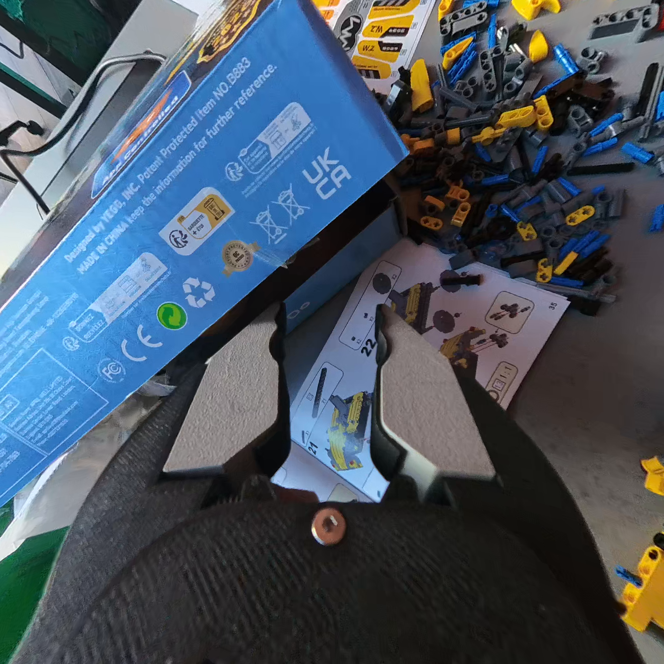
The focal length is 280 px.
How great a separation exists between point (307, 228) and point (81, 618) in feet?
0.331

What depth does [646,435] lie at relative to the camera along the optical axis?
6.12 inches

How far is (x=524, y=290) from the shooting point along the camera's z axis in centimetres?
17.9

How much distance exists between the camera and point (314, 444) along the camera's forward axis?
0.210 meters

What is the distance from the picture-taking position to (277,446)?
0.072 m

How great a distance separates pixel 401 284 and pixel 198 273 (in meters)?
0.147

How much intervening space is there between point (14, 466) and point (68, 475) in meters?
0.024

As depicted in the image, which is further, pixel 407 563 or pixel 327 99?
pixel 327 99

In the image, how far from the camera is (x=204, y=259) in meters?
0.098

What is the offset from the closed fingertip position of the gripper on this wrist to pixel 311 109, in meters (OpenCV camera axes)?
(-0.006, -0.052, -0.068)

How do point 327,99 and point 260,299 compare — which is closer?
point 327,99

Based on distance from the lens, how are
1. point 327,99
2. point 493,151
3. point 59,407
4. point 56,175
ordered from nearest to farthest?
point 327,99
point 59,407
point 493,151
point 56,175

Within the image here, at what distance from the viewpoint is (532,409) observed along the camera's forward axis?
175 millimetres

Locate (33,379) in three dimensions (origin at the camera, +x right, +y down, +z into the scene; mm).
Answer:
(-120, 19, 112)

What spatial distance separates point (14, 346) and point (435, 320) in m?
0.216

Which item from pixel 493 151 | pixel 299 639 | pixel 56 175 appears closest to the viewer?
pixel 299 639

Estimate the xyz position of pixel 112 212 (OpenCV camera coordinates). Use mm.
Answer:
(-73, -40, 93)

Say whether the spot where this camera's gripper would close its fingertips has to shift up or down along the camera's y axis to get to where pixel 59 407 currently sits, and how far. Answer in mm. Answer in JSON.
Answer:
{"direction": "down", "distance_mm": 46}

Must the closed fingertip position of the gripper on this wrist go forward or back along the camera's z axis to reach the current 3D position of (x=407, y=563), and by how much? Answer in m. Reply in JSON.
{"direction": "back", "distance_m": 0.107}

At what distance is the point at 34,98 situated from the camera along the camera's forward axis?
1.275 m

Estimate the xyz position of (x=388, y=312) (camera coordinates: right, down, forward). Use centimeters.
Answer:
(2.5, -0.9, 12.2)

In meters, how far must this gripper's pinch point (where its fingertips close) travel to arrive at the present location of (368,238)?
0.055

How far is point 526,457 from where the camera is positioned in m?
0.065

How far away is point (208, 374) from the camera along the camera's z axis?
0.088 metres

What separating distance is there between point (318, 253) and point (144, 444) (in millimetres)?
137

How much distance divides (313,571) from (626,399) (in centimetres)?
20.7

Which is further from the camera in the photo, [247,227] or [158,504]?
[247,227]
